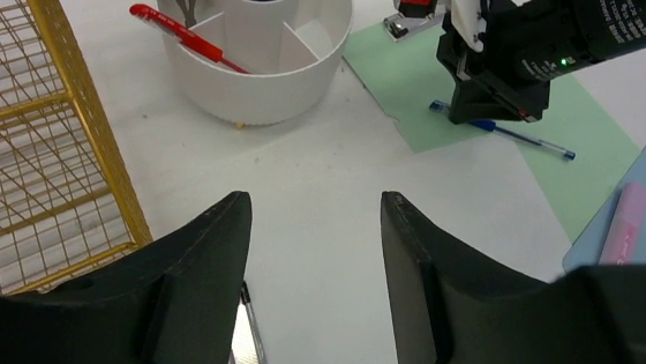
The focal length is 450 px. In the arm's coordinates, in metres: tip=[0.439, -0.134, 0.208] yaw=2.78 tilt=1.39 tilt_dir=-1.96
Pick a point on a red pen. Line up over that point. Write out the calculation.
Red pen: pixel (142, 12)
Spot straight below the gripper: (276, 310)
Gap right in the picture ≈ -0.100 m
Gap up in the picture ≈ 0.155 m
Picture right, in the arm's axes = (cos(yaw), sin(yaw)) = (cos(2.78), sin(2.78)) = (-0.935, 0.354)
Picture up, in the arm's axes = (-sin(yaw), cos(yaw)) = (-0.354, -0.935)
Move = gap right · picture right + gap up · picture up = -0.100 · (-0.935, 0.354) + 0.155 · (-0.354, -0.935) = (0.039, -0.180) m
Target = tip + move = (0.439, -0.134) + (0.039, -0.180) = (0.478, -0.314) m
Distance to move = √(0.039² + (-0.180)²) = 0.184 m
Lined up already (within 0.02 m)? 0.184 ≥ 0.02, so no
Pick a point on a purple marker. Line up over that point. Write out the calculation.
Purple marker: pixel (635, 198)
Spot straight below the gripper: (276, 310)
Gap right in the picture ≈ 0.324 m
Gap up in the picture ≈ 0.103 m
Picture right, in the arm's axes = (cos(yaw), sin(yaw)) = (cos(2.78), sin(2.78)) = (-0.935, 0.354)
Picture up, in the arm's axes = (-sin(yaw), cos(yaw)) = (-0.354, -0.935)
Move = gap right · picture right + gap up · picture up = 0.324 · (-0.935, 0.354) + 0.103 · (-0.354, -0.935) = (-0.339, 0.018) m
Target = tip + move = (0.439, -0.134) + (-0.339, 0.018) = (0.100, -0.116) m
Distance to move = √((-0.339)² + 0.018²) = 0.339 m
Lined up already (within 0.02 m)? 0.339 ≥ 0.02, so no
